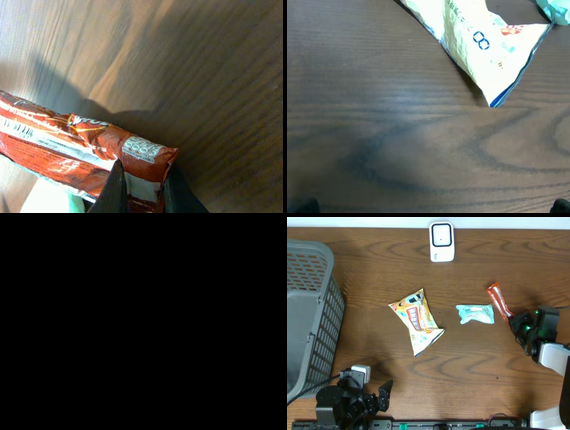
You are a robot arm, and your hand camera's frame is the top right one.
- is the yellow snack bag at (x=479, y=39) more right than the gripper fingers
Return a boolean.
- True
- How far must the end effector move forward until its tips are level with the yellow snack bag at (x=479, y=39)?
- 166 mm.
